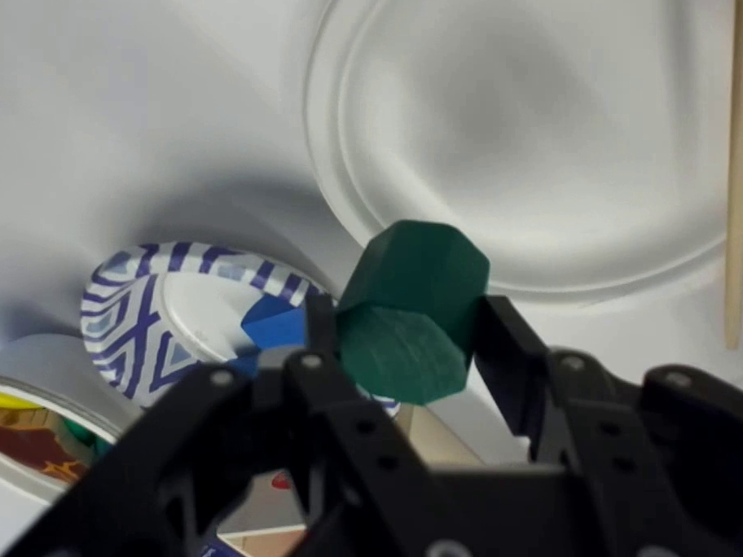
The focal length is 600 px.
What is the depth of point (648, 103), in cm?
17.6
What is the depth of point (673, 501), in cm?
7.9
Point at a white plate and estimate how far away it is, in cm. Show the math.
Location: (516, 89)
Opposite edges: (309, 139), (727, 139)
Apparent size = 727 - 309 = 418 px
Physical size ~ 12.5 cm
Depth = focal length * physical size / apparent size = 600 * 12.5 / 418 = 17.9 cm
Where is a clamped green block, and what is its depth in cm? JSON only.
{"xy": [415, 289], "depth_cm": 15.8}
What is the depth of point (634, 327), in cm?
23.8
